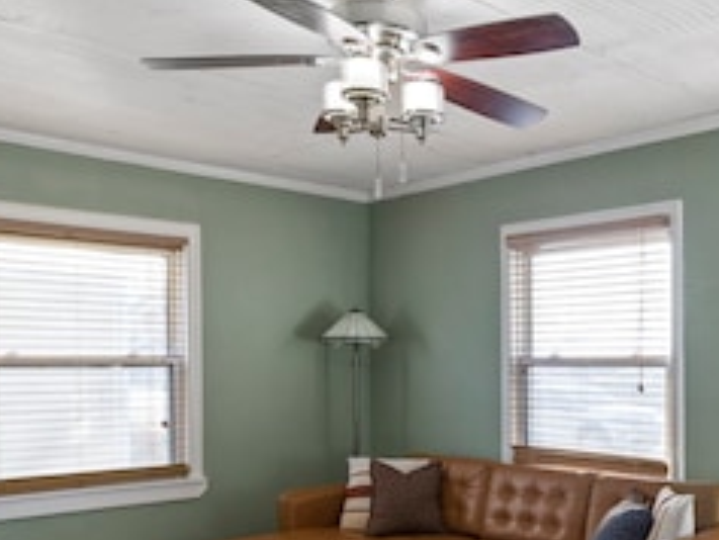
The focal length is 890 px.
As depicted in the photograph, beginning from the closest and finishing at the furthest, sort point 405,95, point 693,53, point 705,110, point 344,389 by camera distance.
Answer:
point 405,95
point 693,53
point 705,110
point 344,389

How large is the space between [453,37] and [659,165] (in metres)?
2.13

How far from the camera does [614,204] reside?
443cm

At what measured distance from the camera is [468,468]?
4.70 meters

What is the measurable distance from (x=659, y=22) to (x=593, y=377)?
208 cm

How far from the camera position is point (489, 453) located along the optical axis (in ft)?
16.6

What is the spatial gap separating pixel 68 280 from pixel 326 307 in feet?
4.86

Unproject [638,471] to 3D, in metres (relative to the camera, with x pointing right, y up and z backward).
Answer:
(1.39, -1.00, -4.20)

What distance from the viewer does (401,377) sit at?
5.80 meters

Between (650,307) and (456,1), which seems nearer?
(456,1)

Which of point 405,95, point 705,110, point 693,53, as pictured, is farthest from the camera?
point 705,110

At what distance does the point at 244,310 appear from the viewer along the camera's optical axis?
5.59 m

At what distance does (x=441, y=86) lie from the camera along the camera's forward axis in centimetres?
279

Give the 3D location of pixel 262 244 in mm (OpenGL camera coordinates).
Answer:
(-521, 130, -5706)

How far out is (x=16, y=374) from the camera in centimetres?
495

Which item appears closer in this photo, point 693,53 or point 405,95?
point 405,95

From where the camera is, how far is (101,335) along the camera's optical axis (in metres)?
5.21

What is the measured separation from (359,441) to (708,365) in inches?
108

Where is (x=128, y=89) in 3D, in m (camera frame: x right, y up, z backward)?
(-0.89, 0.72, -4.18)

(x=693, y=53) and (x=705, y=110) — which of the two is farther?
(x=705, y=110)

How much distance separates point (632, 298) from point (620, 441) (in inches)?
29.2

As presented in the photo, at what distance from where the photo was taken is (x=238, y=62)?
276 cm

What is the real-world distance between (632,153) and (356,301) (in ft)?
7.61
